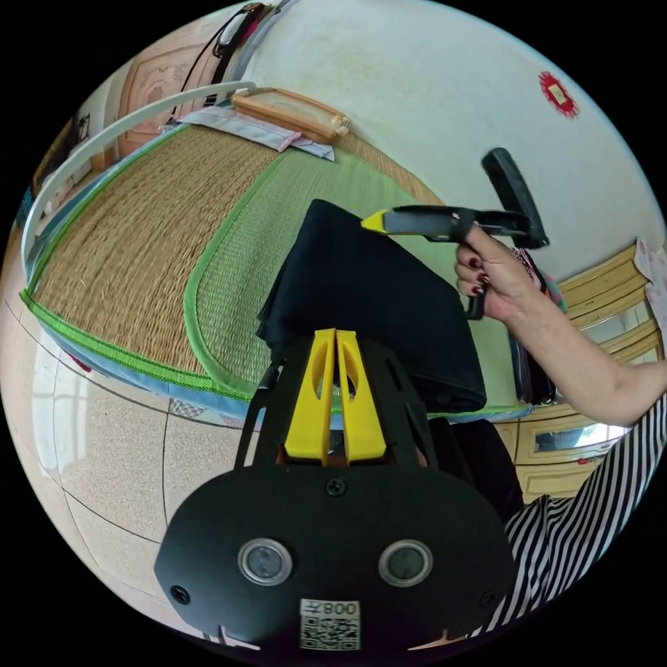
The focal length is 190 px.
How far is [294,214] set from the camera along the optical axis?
358 mm

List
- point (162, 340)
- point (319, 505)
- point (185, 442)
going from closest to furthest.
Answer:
1. point (319, 505)
2. point (162, 340)
3. point (185, 442)

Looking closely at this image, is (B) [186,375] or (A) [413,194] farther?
(A) [413,194]

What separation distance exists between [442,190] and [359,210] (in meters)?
1.055

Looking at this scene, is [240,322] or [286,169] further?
[286,169]

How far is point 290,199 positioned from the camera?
1.202ft

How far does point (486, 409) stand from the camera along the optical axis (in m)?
0.606

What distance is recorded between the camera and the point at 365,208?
1.695 ft

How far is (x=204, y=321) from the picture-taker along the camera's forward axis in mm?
218

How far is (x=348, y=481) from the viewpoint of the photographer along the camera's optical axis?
0.160 ft

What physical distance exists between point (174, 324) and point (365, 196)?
2.108 ft

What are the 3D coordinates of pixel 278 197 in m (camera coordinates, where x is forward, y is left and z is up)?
(0.350, 0.131, 0.312)

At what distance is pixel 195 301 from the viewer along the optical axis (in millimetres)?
217

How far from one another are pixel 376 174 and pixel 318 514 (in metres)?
1.017

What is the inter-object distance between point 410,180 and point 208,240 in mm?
1193

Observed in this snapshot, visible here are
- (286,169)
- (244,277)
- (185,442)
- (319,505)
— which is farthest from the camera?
(185,442)

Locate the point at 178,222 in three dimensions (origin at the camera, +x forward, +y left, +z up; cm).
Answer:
(22.4, 26.6, 19.6)

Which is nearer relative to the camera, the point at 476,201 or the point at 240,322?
the point at 240,322

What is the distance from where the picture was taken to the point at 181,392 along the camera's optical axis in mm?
208

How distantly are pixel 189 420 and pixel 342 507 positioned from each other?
1.100m

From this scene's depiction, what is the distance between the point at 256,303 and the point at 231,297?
3.6 centimetres

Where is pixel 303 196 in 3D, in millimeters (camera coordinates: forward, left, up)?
(391, 83, 346)

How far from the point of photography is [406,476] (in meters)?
0.049
